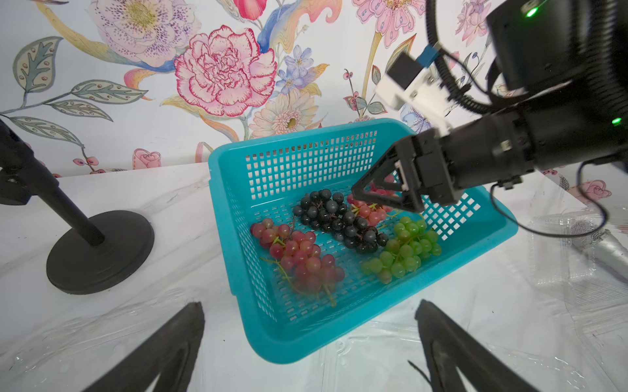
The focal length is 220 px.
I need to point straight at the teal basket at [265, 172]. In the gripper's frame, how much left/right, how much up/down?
7.2 cm left and 4.3 cm down

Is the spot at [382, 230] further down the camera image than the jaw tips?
No

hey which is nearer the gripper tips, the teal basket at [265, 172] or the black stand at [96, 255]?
Nearer: the teal basket

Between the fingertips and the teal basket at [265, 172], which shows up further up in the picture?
The teal basket at [265, 172]

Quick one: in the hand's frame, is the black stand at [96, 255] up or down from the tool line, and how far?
10.4 cm down

